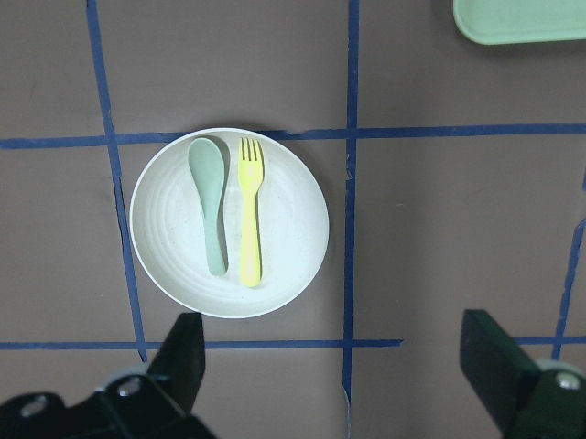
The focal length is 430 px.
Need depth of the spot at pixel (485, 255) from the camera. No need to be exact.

18 inches

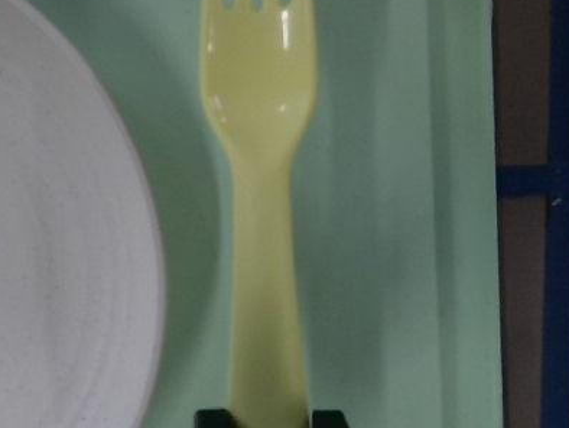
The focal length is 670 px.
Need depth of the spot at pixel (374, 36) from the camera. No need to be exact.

8 inches

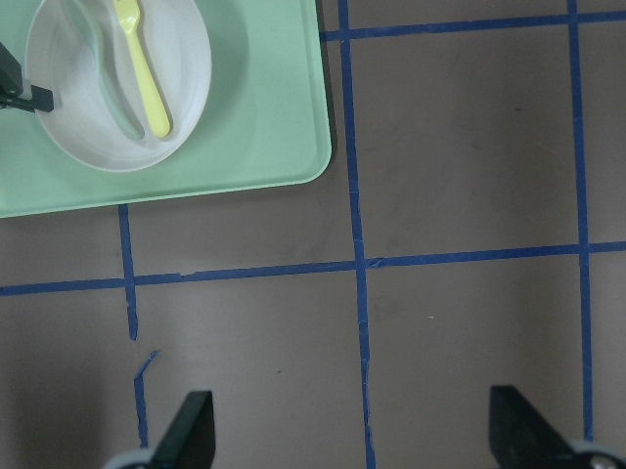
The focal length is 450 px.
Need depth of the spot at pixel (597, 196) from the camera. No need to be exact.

19 inches

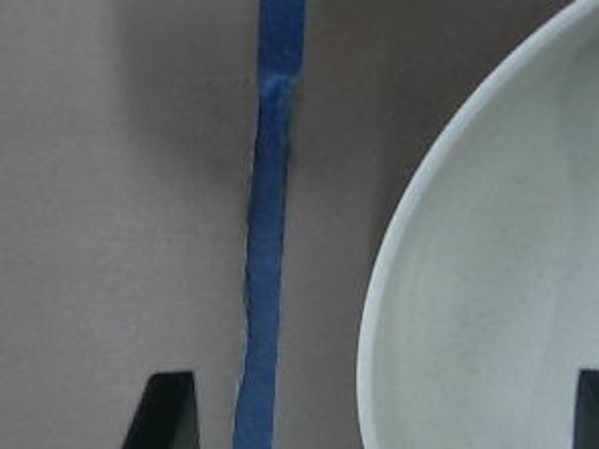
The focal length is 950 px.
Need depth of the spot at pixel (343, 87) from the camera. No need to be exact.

8 inches

